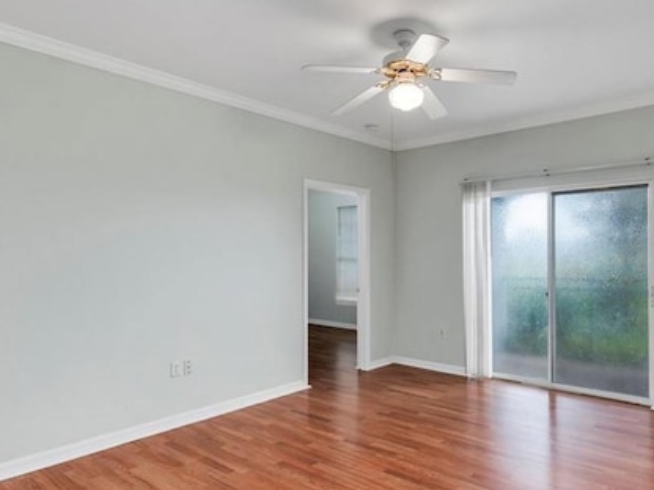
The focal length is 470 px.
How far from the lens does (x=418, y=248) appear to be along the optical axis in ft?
18.8

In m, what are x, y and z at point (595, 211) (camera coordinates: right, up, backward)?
(2.58, 0.33, -4.29)

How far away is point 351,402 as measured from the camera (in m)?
4.39

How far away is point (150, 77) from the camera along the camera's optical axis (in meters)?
3.86

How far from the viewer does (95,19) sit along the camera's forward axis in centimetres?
305

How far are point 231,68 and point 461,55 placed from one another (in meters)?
1.70

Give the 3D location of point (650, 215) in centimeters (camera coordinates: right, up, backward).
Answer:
(286, 26, -388)

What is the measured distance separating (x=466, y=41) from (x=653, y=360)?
10.4 ft

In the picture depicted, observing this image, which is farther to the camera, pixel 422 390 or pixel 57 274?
pixel 422 390

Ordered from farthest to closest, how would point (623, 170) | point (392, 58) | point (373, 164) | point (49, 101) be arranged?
1. point (373, 164)
2. point (623, 170)
3. point (49, 101)
4. point (392, 58)

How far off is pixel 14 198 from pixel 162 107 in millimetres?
1246

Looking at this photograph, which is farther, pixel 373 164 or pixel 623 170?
pixel 373 164

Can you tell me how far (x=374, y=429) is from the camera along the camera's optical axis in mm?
3681

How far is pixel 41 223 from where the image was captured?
11.0ft

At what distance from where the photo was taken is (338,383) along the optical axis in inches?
199

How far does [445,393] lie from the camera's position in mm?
4563

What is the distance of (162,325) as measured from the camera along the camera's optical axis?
391cm

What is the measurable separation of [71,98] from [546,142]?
4.10m

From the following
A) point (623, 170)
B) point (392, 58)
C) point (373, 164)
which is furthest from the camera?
point (373, 164)

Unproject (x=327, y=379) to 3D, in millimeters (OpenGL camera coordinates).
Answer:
(29, -1487, -5254)

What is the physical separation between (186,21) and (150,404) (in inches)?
108

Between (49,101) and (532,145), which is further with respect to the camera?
(532,145)

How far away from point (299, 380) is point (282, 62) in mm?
3023
